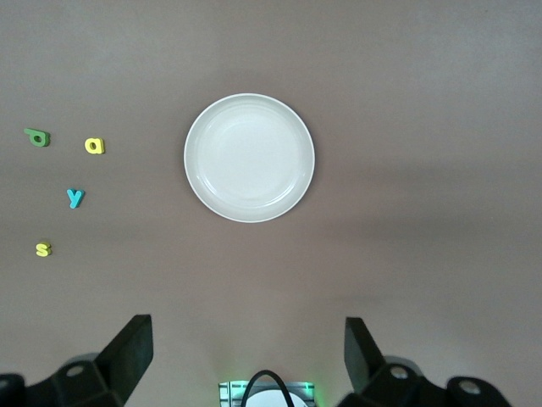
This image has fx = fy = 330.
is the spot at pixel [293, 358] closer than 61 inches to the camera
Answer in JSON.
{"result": true}
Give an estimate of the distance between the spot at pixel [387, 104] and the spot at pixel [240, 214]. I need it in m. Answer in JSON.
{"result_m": 0.283}
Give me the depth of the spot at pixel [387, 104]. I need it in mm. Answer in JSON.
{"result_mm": 494}
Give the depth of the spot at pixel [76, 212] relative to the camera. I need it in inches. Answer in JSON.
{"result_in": 21.8}
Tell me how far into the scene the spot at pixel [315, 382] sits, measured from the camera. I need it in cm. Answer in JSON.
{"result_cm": 67.0}
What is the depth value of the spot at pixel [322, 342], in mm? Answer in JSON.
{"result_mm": 637}
